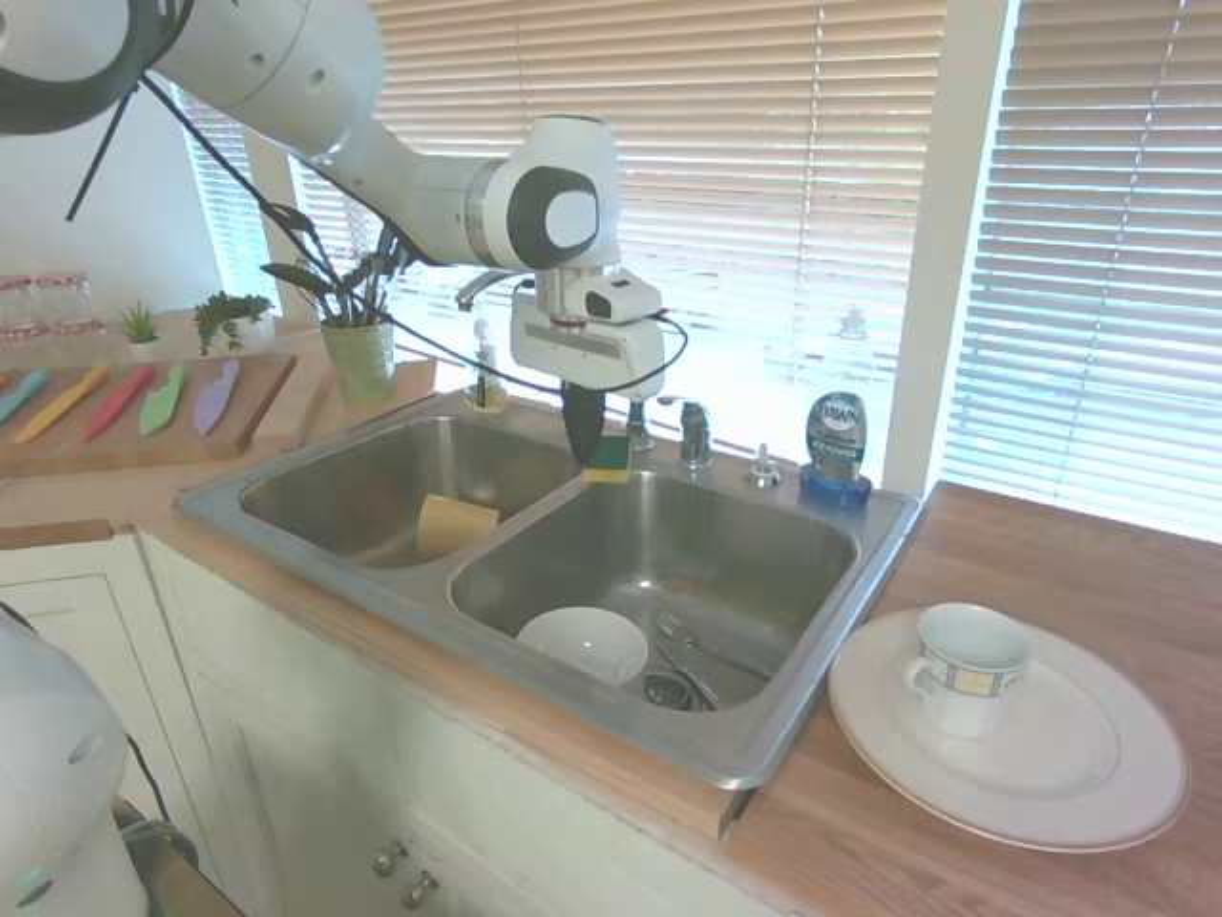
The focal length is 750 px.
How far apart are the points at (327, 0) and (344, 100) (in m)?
0.051
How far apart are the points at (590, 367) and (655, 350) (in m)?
0.074
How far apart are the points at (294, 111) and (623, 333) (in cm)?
33.9
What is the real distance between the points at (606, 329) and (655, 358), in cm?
5.6
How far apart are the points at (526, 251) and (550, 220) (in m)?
0.033
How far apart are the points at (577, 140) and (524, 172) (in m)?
0.081
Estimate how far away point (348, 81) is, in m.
0.443
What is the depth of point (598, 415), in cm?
80.8
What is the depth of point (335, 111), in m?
0.450
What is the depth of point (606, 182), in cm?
68.9
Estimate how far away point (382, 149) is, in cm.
61.2
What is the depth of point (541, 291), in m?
0.737
